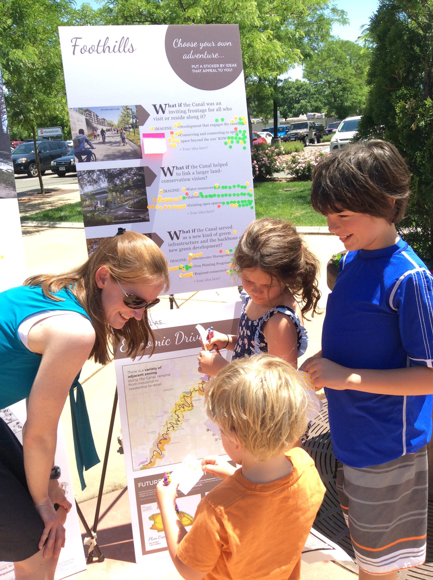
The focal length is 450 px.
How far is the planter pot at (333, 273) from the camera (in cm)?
290.6
